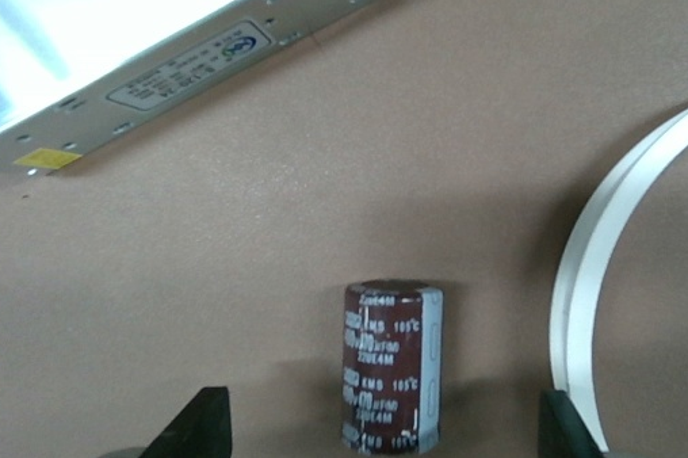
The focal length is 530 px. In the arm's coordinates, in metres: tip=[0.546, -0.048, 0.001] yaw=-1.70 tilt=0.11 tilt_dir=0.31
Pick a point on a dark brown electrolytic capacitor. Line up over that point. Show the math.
Dark brown electrolytic capacitor: at (390, 367)
Where the gripper would land: (384, 418)
Error right in the image ≈ 0.004 m
Error up in the image ≈ 0.021 m
Image right, in the arm's axes = (cos(yaw), sin(yaw)) = (cos(-1.70), sin(-1.70)) = (-0.129, -0.992)
Image up, in the arm's axes = (-sin(yaw), cos(yaw)) = (0.992, -0.129)
Move = error right × image right + error up × image up = 0.004 × (-0.129, -0.992) + 0.021 × (0.992, -0.129) = (0.020, -0.007) m
Goal = tip + move = (0.546, -0.048) + (0.020, -0.007) = (0.566, -0.055) m
Length of the move = √(0.020² + (-0.007)²) = 0.021 m
Lined up already (within 0.02 m)? 0.021 ≥ 0.02, so no
